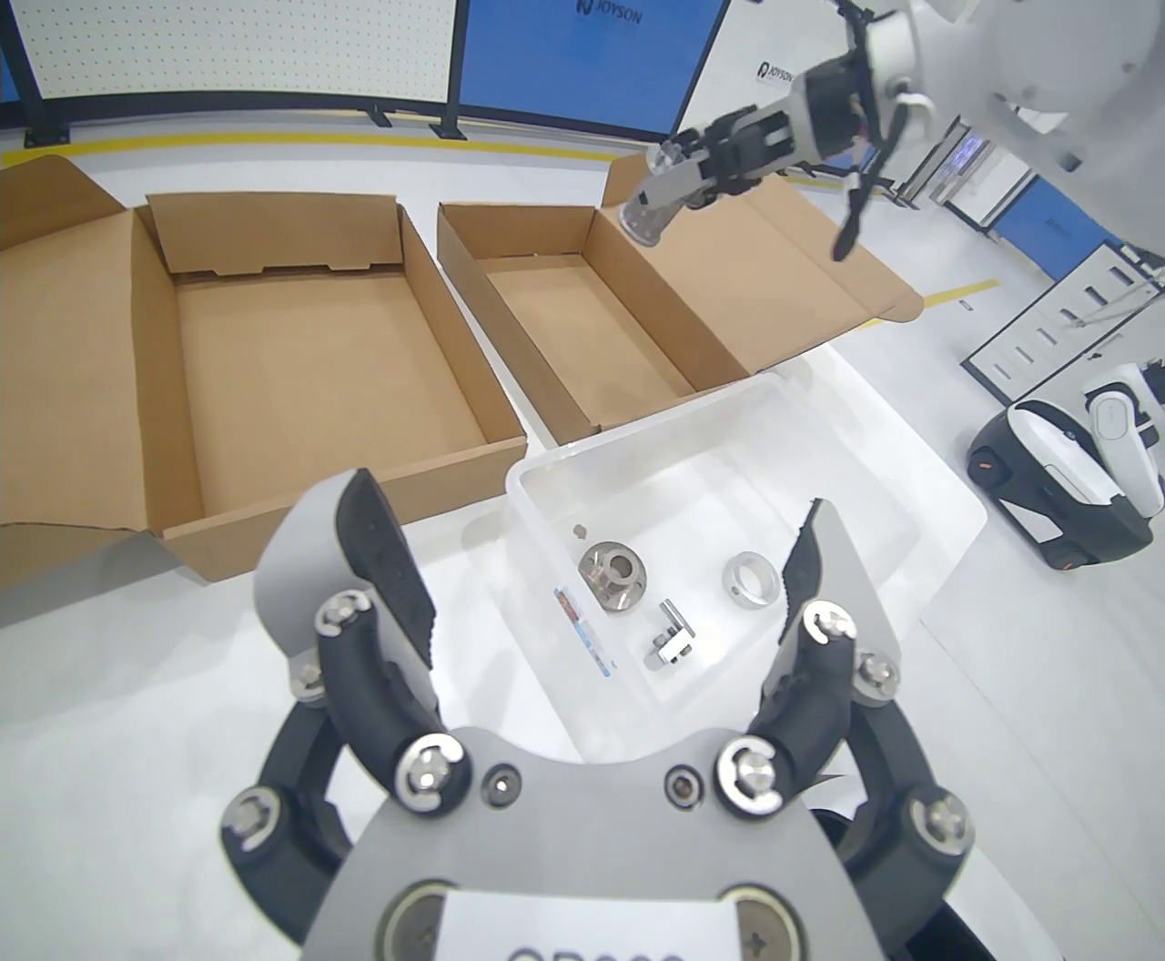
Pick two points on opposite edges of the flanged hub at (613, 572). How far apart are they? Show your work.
Physical span ≈ 5.7 cm
Edge pixels: (596, 544), (634, 605)
Span in pixels = √((634 - 596)² + (605 - 544)²) = 72 px
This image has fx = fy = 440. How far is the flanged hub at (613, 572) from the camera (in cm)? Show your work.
Distance from the camera = focal length × physical span / span in pixels = 440 × 5.7 / 72 = 34.8 cm
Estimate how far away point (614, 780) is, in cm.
6.0
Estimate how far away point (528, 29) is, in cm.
147.1
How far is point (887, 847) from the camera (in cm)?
6.1
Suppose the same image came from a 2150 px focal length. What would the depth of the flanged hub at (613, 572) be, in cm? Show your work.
Distance from the camera = focal length × physical span / span in pixels = 2150 × 5.7 / 72 = 170.2 cm
